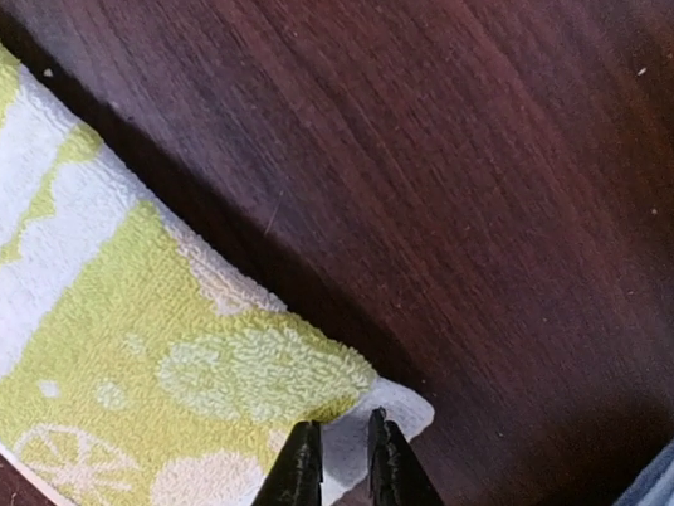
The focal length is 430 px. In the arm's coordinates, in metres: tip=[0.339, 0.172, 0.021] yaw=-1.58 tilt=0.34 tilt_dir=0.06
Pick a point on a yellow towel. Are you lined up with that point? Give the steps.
Yellow towel: at (141, 380)
Going straight down, the gripper lands at: (346, 428)
Gap right in the picture ≈ -0.054 m
Gap up in the picture ≈ 0.011 m
Picture right, in the arm's axes = (cos(yaw), sin(yaw)) = (cos(-1.58), sin(-1.58)) = (-0.009, -1.000)
Picture up, in the arm's axes = (-sin(yaw), cos(yaw)) = (1.000, -0.009)
Move = gap right · picture right + gap up · picture up = -0.054 · (-0.009, -1.000) + 0.011 · (1.000, -0.009) = (0.011, 0.054) m
Target = tip + move = (0.339, 0.172) + (0.011, 0.054) = (0.350, 0.226) m
Distance to move = √(0.011² + 0.054²) = 0.055 m
Lined up (within 0.02 m)? 0.055 ≥ 0.02, so no
